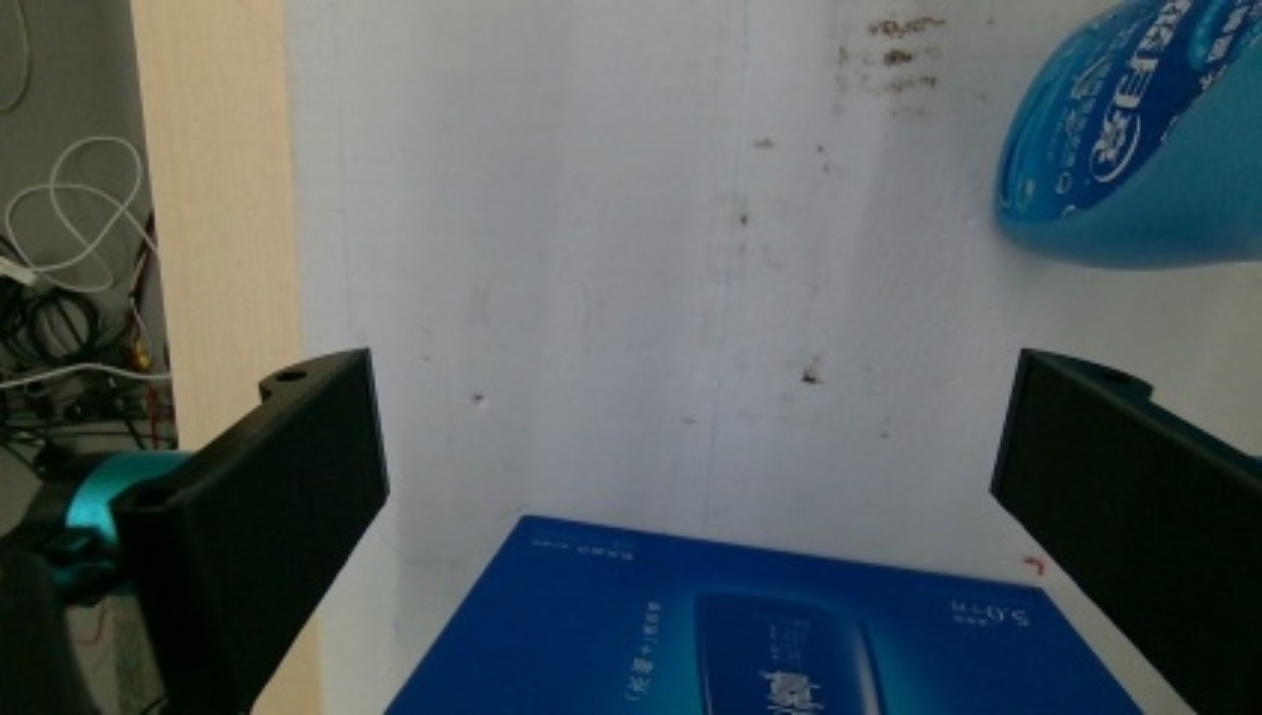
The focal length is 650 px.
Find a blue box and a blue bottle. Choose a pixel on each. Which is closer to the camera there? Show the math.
Blue box: pixel (620, 621), depth ≈ 24.3 cm
Blue bottle: pixel (1129, 192), depth ≈ 17.7 cm
Comparison: 17.7 < 24.3
Closer: blue bottle
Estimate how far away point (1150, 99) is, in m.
0.174
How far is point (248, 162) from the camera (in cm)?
32.2
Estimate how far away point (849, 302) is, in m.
0.279
